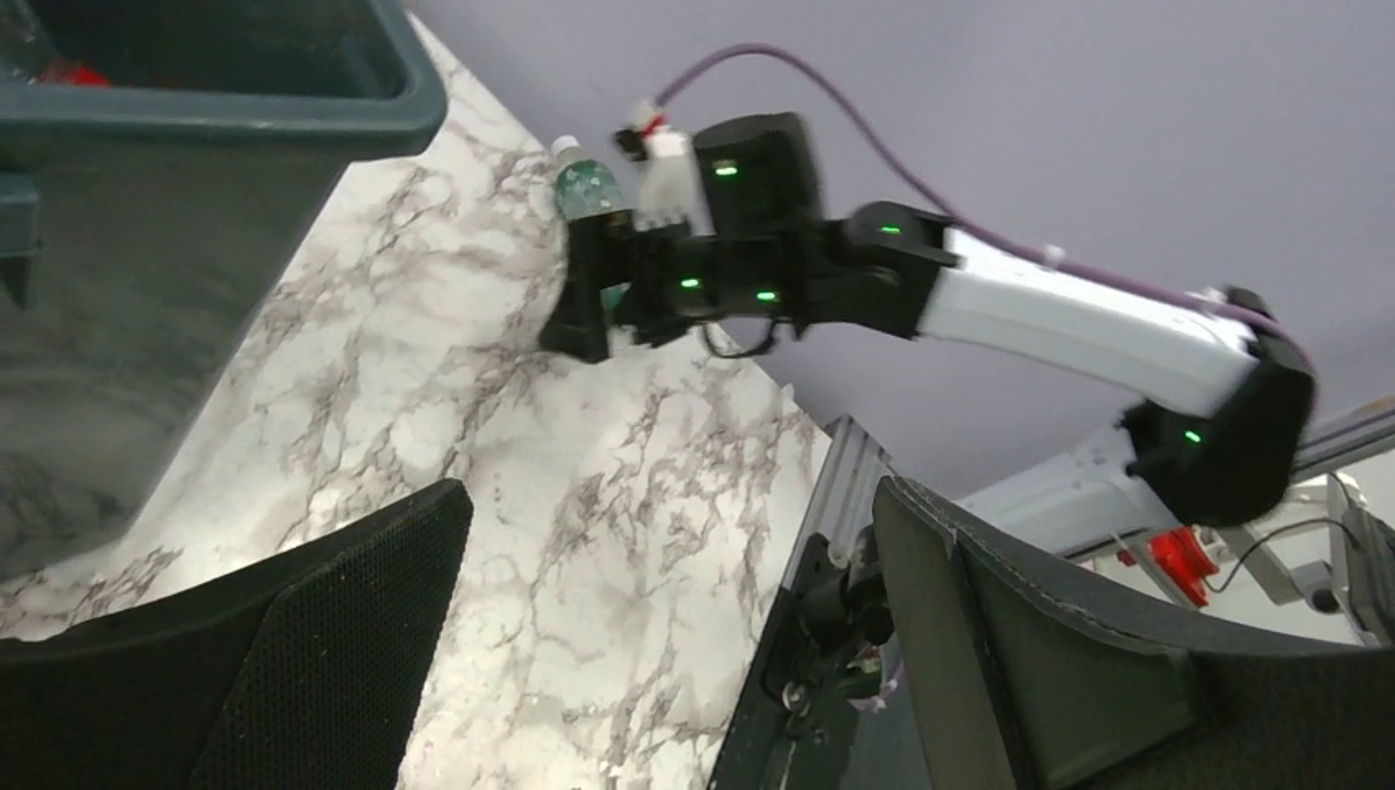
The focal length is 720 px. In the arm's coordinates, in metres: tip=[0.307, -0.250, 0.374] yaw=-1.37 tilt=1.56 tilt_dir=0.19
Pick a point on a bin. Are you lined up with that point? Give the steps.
Bin: at (171, 171)
Where the gripper would land if lowered vertically: (265, 783)
Offset right in the image ~ -0.110 m
Offset up in the image ~ 0.061 m
Image right, in the arm's axes = (cos(yaw), sin(yaw)) = (cos(-1.37), sin(-1.37)) = (0.199, -0.980)
Image up, in the arm's axes = (-sin(yaw), cos(yaw)) = (0.980, 0.199)
Move = offset right * image right + offset up * image up = -0.110 * (0.199, -0.980) + 0.061 * (0.980, 0.199) = (0.038, 0.120) m
Target = tip + move = (0.307, -0.250) + (0.038, 0.120) = (0.345, -0.130) m
Distance to move = sqrt(0.038**2 + 0.120**2) = 0.126 m
Lined up (within 0.02 m)? 0.126 >= 0.02, so no
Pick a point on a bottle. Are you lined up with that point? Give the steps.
Bottle: at (588, 190)
Where the gripper would land if lowered vertically: (265, 783)
Offset right in the image ~ 0.049 m
Offset up in the image ~ 0.356 m
Image right, in the arm's axes = (cos(yaw), sin(yaw)) = (cos(-1.37), sin(-1.37)) = (0.199, -0.980)
Image up, in the arm's axes = (-sin(yaw), cos(yaw)) = (0.980, 0.199)
Move = offset right * image right + offset up * image up = 0.049 * (0.199, -0.980) + 0.356 * (0.980, 0.199) = (0.359, 0.023) m
Target = tip + move = (0.307, -0.250) + (0.359, 0.023) = (0.666, -0.227) m
Distance to move = sqrt(0.359**2 + 0.023**2) = 0.360 m
Lined up (within 0.02 m)? 0.360 >= 0.02, so no
